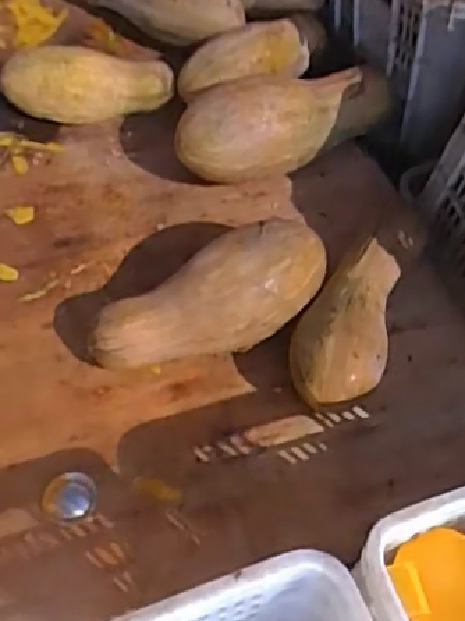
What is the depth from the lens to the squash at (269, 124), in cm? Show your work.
Edges: (173, 139), (391, 103)
Physical span across the line of sight ≈ 34.3 cm
Span in the image = sqrt((391 - 173)^2 + (139 - 103)^2) = 221 px
Focal length ≈ 790 px
Depth = focal length * physical span / span in the image = 790 * 34.3 / 221 = 122.6 cm
